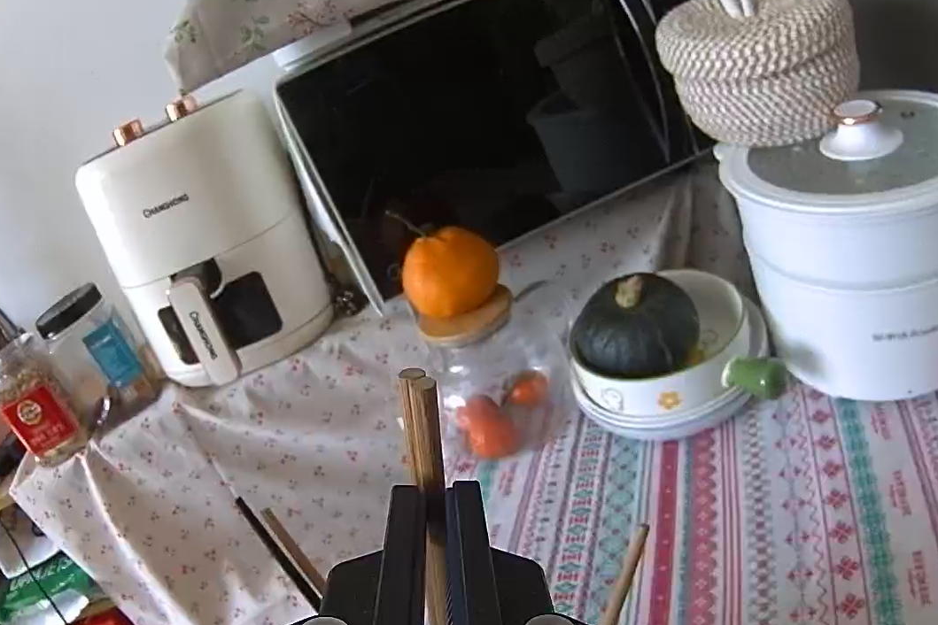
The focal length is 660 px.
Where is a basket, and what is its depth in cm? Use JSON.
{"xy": [758, 57], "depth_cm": 39.3}
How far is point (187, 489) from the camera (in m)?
0.734
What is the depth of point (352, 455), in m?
0.766
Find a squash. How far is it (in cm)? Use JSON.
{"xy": [635, 329], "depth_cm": 48.8}
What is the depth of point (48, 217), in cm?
85.3
